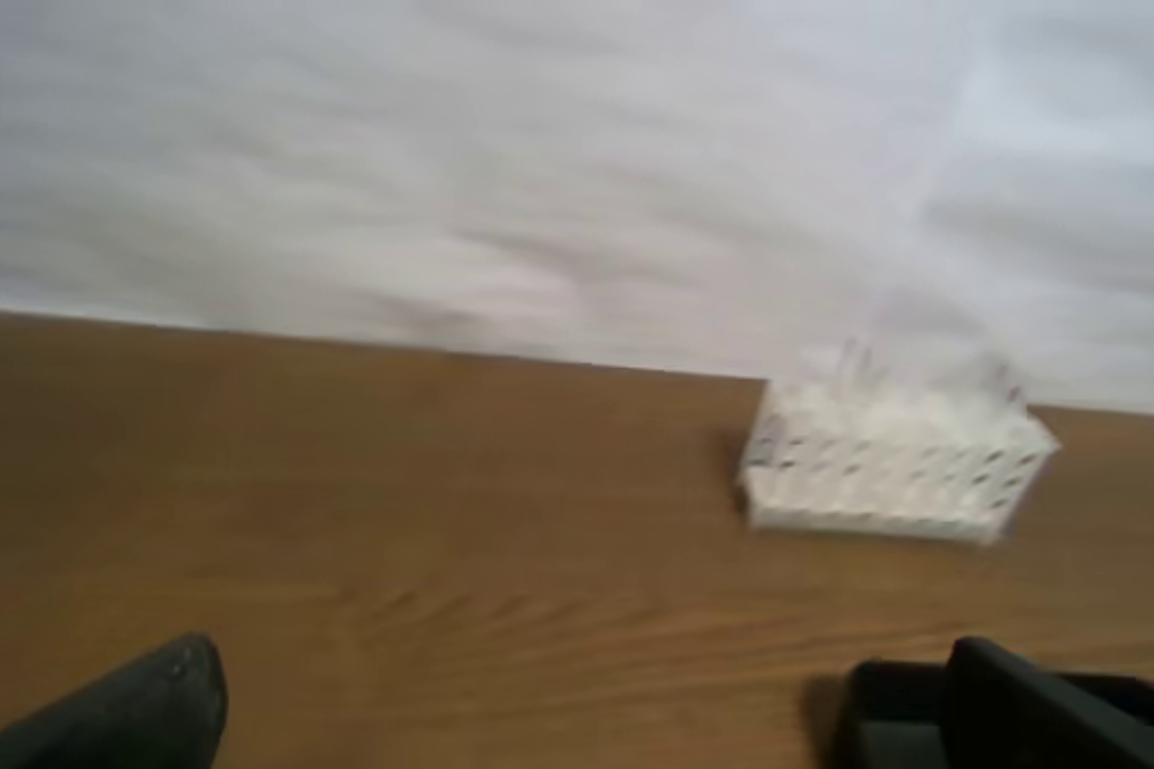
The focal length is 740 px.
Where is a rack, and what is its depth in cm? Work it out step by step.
Location: (898, 457)
Opposite edges: (754, 428), (1054, 451)
Size in the image = sqrt((1054 - 754)^2 + (451 - 428)^2) = 301 px
Physical size: about 18.9 cm
Distance from the camera = focal length * physical size / size in the image = 740 * 18.9 / 301 = 46.5 cm
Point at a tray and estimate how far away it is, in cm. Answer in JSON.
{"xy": [892, 715], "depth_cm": 38.3}
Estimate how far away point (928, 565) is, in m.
0.489
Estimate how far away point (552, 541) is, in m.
0.470
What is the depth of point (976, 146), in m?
0.544
